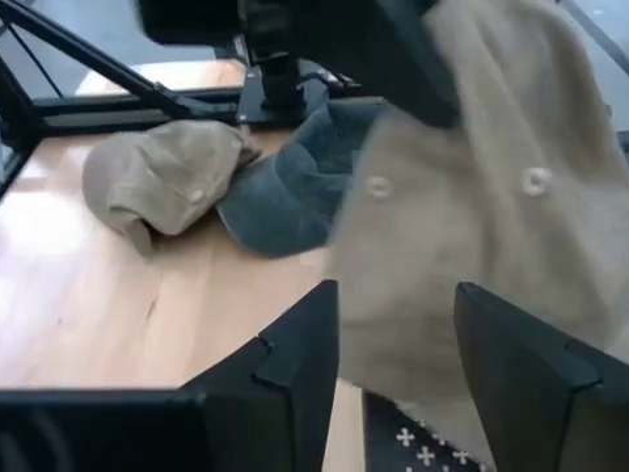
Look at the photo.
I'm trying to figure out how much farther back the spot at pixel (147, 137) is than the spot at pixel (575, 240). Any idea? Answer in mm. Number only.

357

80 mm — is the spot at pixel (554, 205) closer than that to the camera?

no

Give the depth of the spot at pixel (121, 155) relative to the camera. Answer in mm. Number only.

485

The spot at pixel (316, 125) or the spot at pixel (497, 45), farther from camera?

spot at pixel (316, 125)

